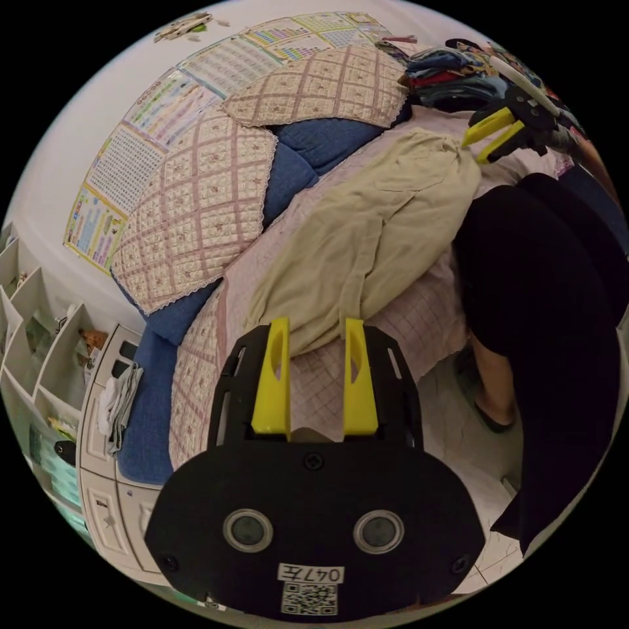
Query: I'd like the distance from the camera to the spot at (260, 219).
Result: Seen from the camera, the spot at (260, 219) lies at a depth of 0.830 m.
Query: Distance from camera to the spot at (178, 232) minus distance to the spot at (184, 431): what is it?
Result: From the camera, the spot at (178, 232) is more distant than the spot at (184, 431) by 0.160 m.
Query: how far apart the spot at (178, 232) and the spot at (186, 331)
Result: The estimated distance from the spot at (186, 331) to the spot at (178, 232) is 0.636 m.
